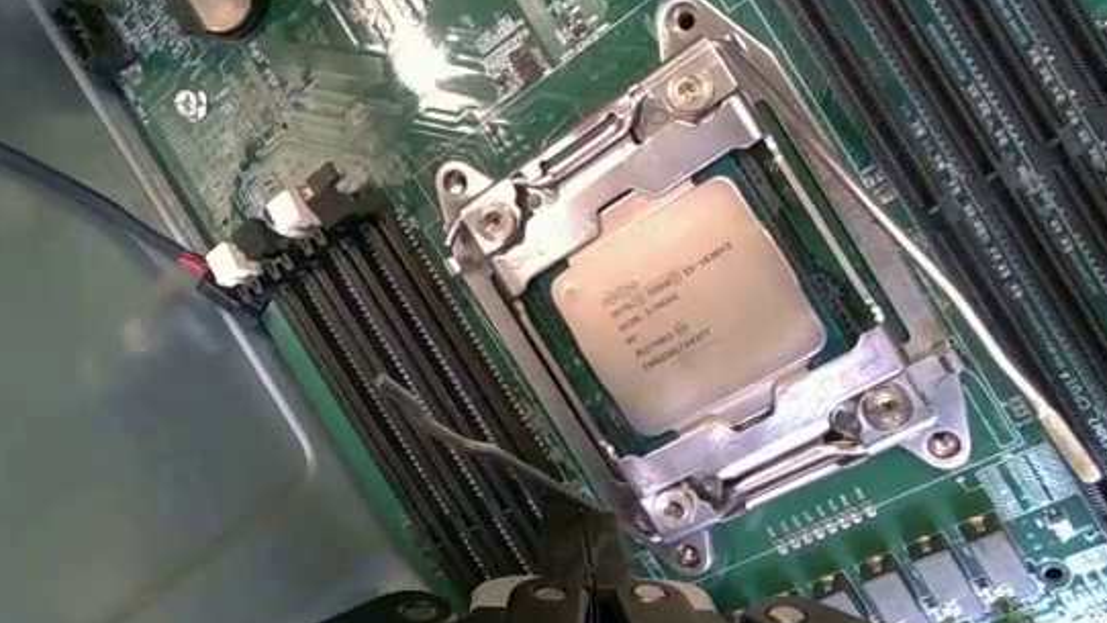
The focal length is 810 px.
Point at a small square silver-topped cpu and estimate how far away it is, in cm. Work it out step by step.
Pixel: (687, 309)
Endpoints: (588, 362), (782, 253)
Apparent span = √((782 - 588)² + (362 - 253)²) = 223 px
Physical span ≈ 4.3 cm
Depth = focal length × physical span / apparent span = 810 × 4.3 / 223 = 15.6 cm
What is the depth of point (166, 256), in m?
0.18
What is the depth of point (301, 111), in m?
0.18
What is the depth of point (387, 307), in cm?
18.0
